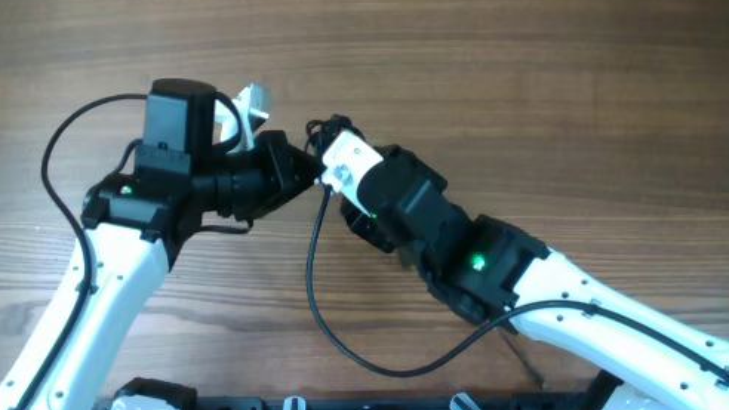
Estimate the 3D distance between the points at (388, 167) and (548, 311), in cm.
17.8
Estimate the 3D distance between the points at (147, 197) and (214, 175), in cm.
9.9
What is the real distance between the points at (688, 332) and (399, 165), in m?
0.252
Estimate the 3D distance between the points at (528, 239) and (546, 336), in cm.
7.8
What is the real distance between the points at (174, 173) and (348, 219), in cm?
19.8
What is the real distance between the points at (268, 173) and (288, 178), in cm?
2.2
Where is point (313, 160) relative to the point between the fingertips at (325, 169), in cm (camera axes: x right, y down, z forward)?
-1.2, -1.0, -1.5
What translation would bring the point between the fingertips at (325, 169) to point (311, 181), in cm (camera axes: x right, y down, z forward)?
-1.3, 1.3, -3.0
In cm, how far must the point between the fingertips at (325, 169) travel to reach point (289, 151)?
6.0
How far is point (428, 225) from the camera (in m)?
0.564
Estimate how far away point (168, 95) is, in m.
0.577
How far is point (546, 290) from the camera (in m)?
0.516
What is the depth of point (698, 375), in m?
0.438
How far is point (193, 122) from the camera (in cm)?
59.8
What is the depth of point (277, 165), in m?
0.659
